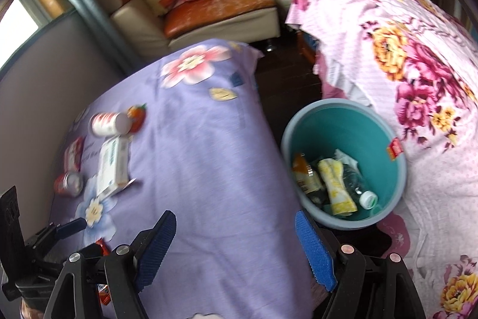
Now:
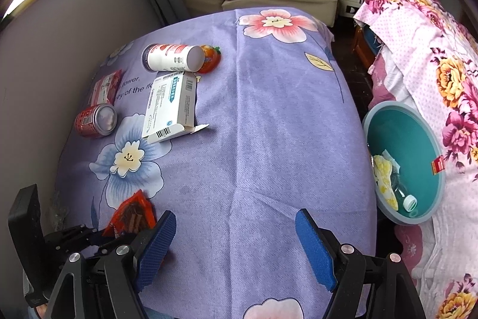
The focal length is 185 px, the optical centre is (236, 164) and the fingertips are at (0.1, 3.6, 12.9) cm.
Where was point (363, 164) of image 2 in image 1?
[267, 185]
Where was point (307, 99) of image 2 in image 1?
[208, 136]
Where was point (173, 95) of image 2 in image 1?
[112, 158]
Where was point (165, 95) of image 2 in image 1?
[108, 159]
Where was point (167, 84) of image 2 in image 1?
[109, 148]
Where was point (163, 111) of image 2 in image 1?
[107, 172]
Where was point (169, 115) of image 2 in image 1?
[110, 176]
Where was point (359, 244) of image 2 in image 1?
[269, 265]
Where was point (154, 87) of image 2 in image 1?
[102, 151]
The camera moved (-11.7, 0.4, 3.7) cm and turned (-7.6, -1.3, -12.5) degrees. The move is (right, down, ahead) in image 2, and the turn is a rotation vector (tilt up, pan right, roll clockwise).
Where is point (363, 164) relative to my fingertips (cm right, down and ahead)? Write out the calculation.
Match in image 1: (267, 185)
Lens distortion: too large to triangulate
Depth by eye ≈ 18.7 cm
Right of the camera ≈ 15.6 cm
Down from the camera ≈ 0.0 cm
From the fingertips = (right, down, depth) - fingertips = (15.6, 0.0, 18.7) - (0.1, 3.6, 12.9) = (15.5, -3.6, 5.8) cm
Between the fingers? no
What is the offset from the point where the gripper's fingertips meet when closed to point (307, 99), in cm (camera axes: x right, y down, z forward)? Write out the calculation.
Match in image 1: (208, 136)
Lens distortion: too large to triangulate
Depth by eye ≈ 22.3 cm
Right of the camera ≈ 9.5 cm
Down from the camera ≈ -8.7 cm
From the fingertips = (right, down, depth) - fingertips = (9.5, -8.7, 22.3) - (0.1, 3.6, 12.9) = (9.4, -12.3, 9.4) cm
Between the fingers? no
